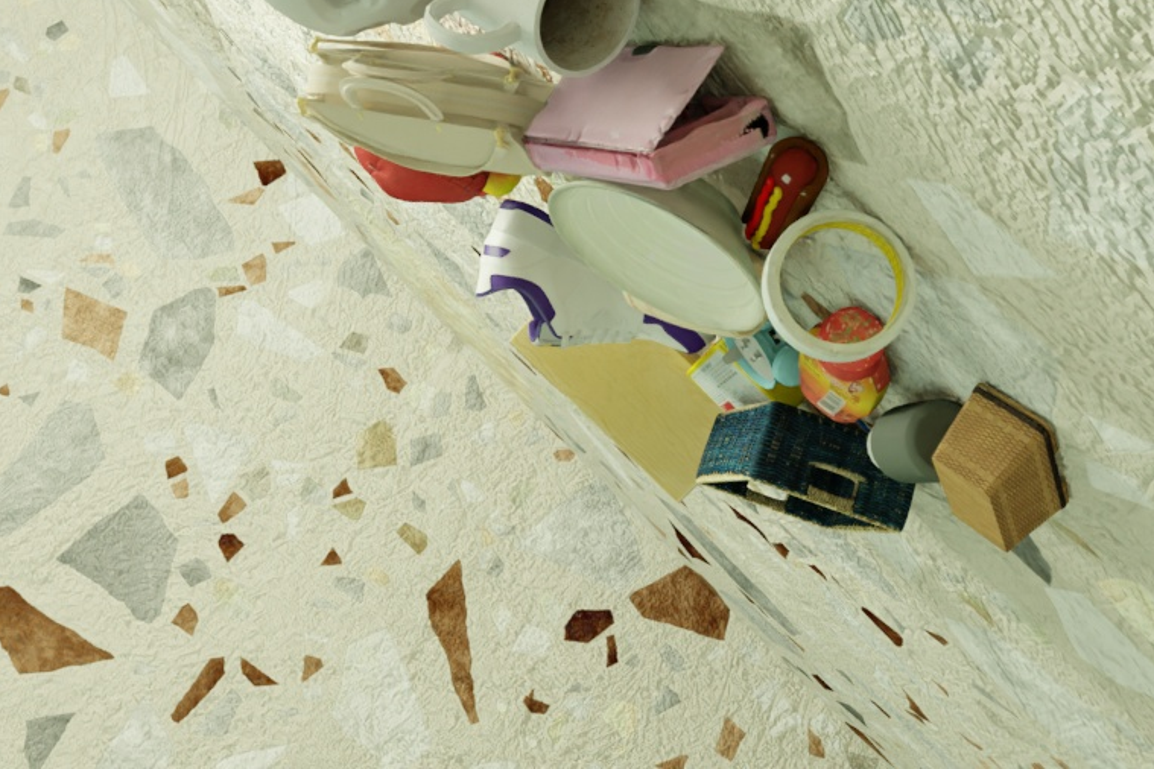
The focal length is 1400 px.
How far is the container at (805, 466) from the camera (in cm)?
122.4
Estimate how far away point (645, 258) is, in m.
0.980
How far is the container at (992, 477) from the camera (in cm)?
94.9
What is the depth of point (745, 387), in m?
1.300
